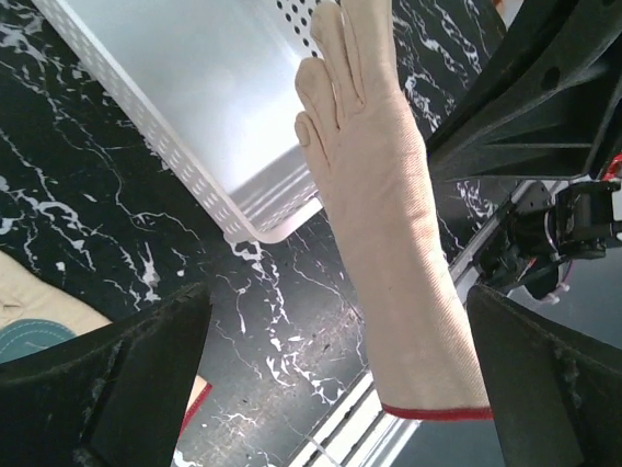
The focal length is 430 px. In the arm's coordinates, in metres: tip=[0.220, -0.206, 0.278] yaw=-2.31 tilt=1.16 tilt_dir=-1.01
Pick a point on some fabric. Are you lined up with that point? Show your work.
Fabric: pixel (39, 317)
Where the gripper would land if lowered straight down: (183, 317)
Gap right in the picture ≈ -0.104 m
Gap up in the picture ≈ -0.003 m
Picture right, in the arm's axes = (cos(yaw), sin(yaw)) = (cos(-2.31), sin(-2.31)) = (-0.674, -0.739)
Picture up, in the arm's axes = (-sin(yaw), cos(yaw)) = (0.739, -0.674)
Move = gap right × picture right + gap up × picture up = -0.104 × (-0.674, -0.739) + (-0.003) × (0.739, -0.674) = (0.068, 0.079) m
Goal = tip + move = (0.220, -0.206) + (0.068, 0.079) = (0.288, -0.127) m
Distance to move = √(0.068² + 0.079²) = 0.104 m
Lined up (within 0.02 m)? 0.104 ≥ 0.02, so no
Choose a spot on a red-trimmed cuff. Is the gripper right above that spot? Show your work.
Red-trimmed cuff: pixel (471, 413)
Where the gripper would land if lowered straight down: (183, 317)
Gap right in the picture ≈ 0.069 m
Gap up in the picture ≈ -0.046 m
Picture right, in the arm's axes = (cos(yaw), sin(yaw)) = (cos(-2.31), sin(-2.31)) = (-0.674, -0.739)
Picture up, in the arm's axes = (-sin(yaw), cos(yaw)) = (0.739, -0.674)
Move = gap right × picture right + gap up × picture up = 0.069 × (-0.674, -0.739) + (-0.046) × (0.739, -0.674) = (-0.081, -0.020) m
Goal = tip + move = (0.220, -0.206) + (-0.081, -0.020) = (0.139, -0.226) m
Distance to move = √((-0.081)² + (-0.020)²) = 0.083 m
Lined up (within 0.02 m)? 0.083 ≥ 0.02, so no
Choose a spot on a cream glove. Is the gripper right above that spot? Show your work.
Cream glove: pixel (361, 141)
Where the gripper would land if lowered straight down: (183, 317)
Gap right in the picture ≈ 0.038 m
Gap up in the picture ≈ 0.083 m
Picture right, in the arm's axes = (cos(yaw), sin(yaw)) = (cos(-2.31), sin(-2.31)) = (-0.674, -0.739)
Picture up, in the arm's axes = (-sin(yaw), cos(yaw)) = (0.739, -0.674)
Move = gap right × picture right + gap up × picture up = 0.038 × (-0.674, -0.739) + 0.083 × (0.739, -0.674) = (0.036, -0.084) m
Goal = tip + move = (0.220, -0.206) + (0.036, -0.084) = (0.256, -0.290) m
Distance to move = √(0.036² + (-0.084)²) = 0.091 m
Lined up (within 0.02 m)? 0.091 ≥ 0.02, so no
